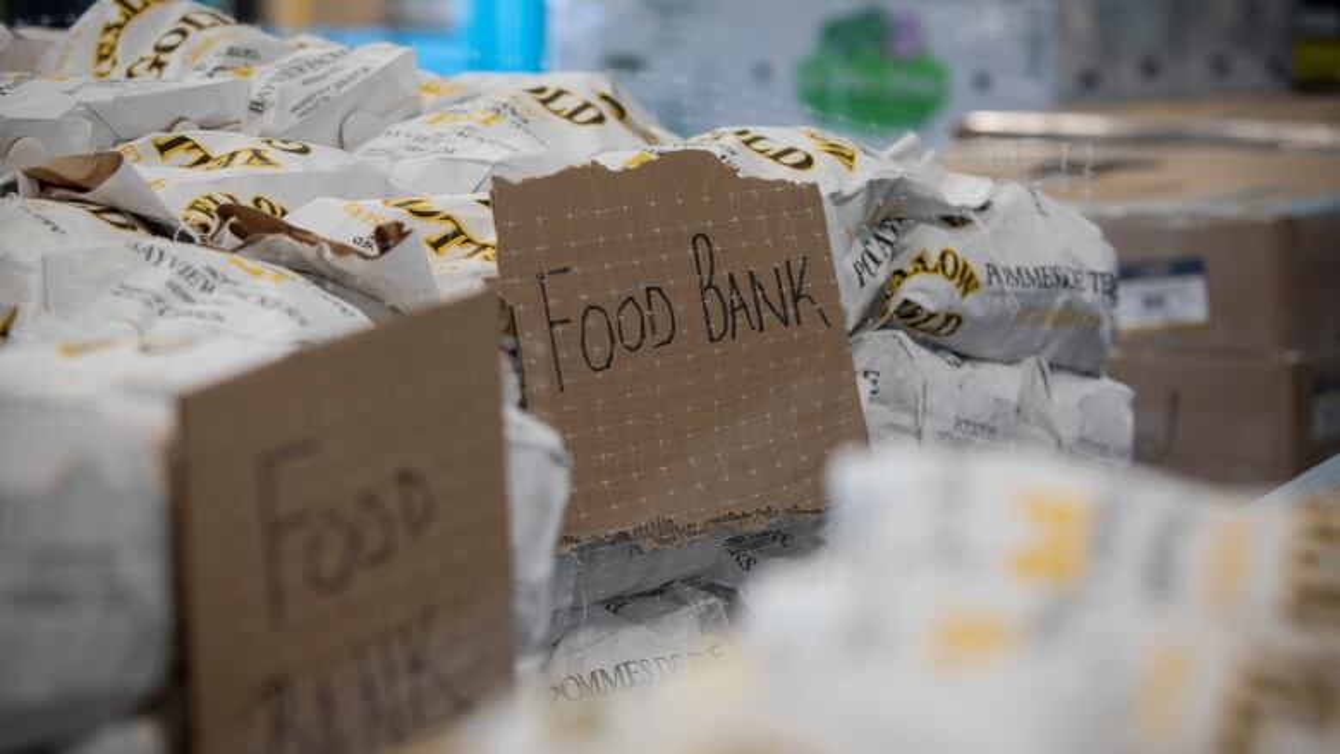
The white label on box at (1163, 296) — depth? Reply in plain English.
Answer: Somewhere near 2.66 meters.
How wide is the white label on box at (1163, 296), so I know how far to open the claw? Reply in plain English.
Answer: Maybe 0.10 meters.
